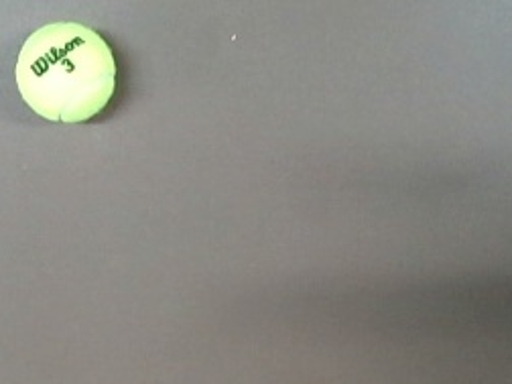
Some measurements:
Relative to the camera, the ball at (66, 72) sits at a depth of 52.5cm.
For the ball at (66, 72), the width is 6.6cm.
